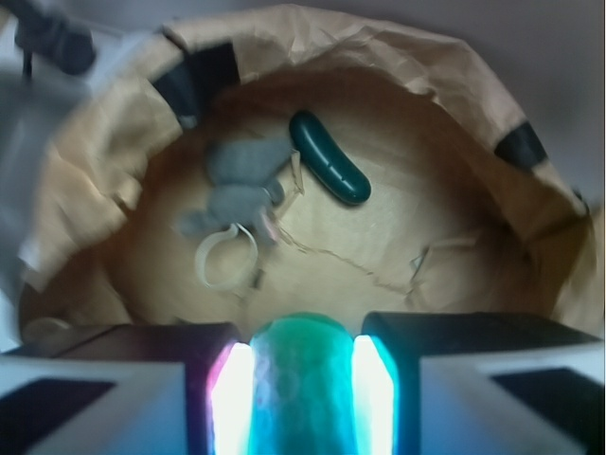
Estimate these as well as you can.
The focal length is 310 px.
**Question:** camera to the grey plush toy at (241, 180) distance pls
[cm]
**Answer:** approximately 21.4 centimeters

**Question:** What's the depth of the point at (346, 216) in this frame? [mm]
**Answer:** approximately 231 millimeters

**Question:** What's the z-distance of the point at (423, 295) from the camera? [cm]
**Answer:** approximately 22.0 centimeters

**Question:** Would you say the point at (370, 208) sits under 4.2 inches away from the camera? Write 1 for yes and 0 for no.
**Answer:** 0

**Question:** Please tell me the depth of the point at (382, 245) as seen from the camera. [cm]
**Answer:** approximately 22.9 centimeters

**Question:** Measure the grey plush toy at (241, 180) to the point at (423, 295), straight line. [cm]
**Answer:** approximately 15.1 centimeters

